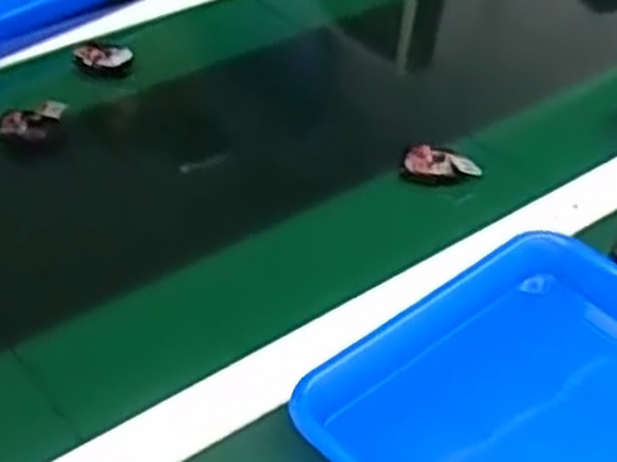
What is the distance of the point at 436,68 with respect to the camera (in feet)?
8.001

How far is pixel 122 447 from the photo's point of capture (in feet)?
1.611

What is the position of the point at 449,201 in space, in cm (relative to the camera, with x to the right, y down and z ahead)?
(10.7, -2.1, 71.1)

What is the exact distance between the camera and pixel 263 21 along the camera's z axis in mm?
964

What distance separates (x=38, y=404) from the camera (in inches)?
19.97

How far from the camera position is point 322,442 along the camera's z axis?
48.3 cm

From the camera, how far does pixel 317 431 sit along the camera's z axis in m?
0.492

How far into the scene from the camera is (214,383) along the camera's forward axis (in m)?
0.529

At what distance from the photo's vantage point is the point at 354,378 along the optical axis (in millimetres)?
527

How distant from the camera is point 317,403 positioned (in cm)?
50.4

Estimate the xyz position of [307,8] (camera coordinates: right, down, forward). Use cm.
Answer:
(-0.4, -23.8, 100.0)
